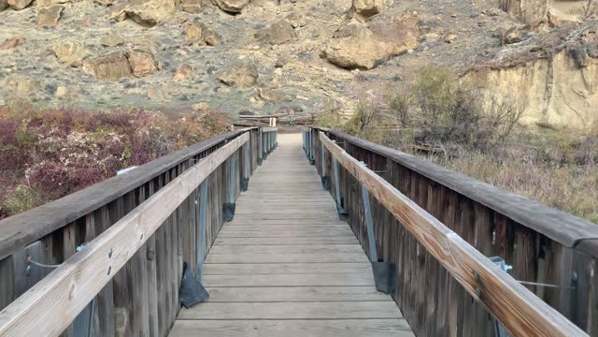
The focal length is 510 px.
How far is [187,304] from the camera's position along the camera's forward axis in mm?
3971

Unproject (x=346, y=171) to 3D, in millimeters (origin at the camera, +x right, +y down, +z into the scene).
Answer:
(649, 45, 6984)

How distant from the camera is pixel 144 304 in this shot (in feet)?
9.62

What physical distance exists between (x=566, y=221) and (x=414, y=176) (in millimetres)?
2044

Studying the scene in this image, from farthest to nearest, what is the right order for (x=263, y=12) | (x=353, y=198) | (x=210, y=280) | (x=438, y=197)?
1. (x=263, y=12)
2. (x=353, y=198)
3. (x=210, y=280)
4. (x=438, y=197)

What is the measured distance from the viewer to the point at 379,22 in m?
53.1

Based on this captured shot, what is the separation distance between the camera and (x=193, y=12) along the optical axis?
61562 mm

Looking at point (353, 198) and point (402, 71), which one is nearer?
point (353, 198)

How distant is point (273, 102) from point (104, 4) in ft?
113

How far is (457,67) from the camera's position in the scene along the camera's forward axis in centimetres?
3572

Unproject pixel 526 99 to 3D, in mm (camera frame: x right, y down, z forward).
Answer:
(11522, -3478, 25703)

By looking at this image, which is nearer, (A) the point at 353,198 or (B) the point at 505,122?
(A) the point at 353,198

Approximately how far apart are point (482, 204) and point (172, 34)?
5719cm

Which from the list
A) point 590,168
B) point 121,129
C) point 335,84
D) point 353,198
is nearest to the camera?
point 353,198

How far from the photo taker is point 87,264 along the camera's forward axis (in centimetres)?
168

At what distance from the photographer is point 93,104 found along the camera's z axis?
36.6 meters

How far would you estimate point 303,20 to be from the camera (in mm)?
58625

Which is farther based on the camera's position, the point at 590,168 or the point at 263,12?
the point at 263,12

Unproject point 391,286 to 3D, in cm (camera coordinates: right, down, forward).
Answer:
(77, 98, 422)

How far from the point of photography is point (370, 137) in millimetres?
16062

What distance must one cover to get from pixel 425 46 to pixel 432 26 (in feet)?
13.3

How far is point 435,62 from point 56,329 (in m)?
46.6

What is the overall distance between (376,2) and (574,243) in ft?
192
